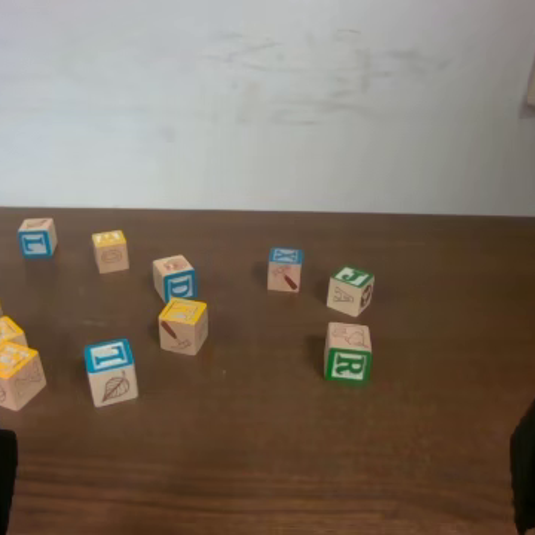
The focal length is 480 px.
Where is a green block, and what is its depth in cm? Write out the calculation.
Pixel: (349, 361)
Opposite edges: (326, 362), (370, 368)
Apparent size = √((370 − 326)² + (368 − 362)²) = 44 px
Real size ≈ 3.1 cm
Depth = focal length × real size ÷ apparent size = 480 × 3.1 ÷ 44 = 33.8 cm
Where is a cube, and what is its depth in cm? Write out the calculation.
Pixel: (185, 317)
Opposite edges: (183, 299), (183, 352)
Apparent size = 352 − 299 = 53 px
Real size ≈ 4.1 cm
Depth = focal length × real size ÷ apparent size = 480 × 4.1 ÷ 53 = 37.1 cm
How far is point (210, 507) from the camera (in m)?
0.264
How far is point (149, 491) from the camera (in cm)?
27.2
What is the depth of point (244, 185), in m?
0.616
